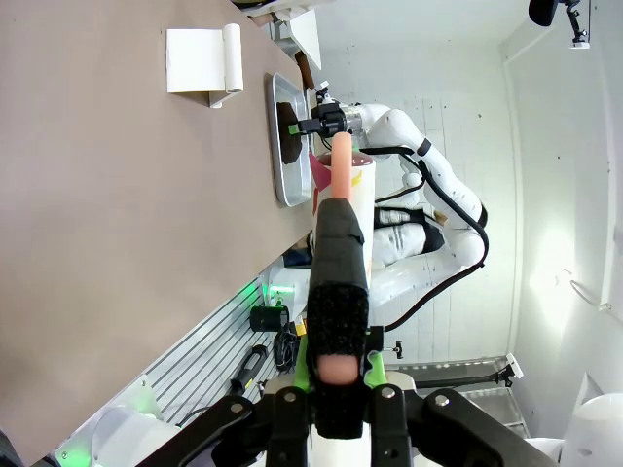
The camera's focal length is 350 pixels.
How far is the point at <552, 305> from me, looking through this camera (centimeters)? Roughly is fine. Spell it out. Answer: Two hundred eighty-one centimetres.
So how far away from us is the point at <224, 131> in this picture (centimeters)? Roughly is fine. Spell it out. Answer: Sixty-one centimetres.
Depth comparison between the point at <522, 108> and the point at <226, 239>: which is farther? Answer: The point at <522, 108>.
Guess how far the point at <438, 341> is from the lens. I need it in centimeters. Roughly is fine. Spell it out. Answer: Four hundred twenty-five centimetres.
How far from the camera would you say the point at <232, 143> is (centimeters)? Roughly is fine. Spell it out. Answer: Sixty-four centimetres.
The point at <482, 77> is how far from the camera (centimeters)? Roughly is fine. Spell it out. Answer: Three hundred fifty-eight centimetres.
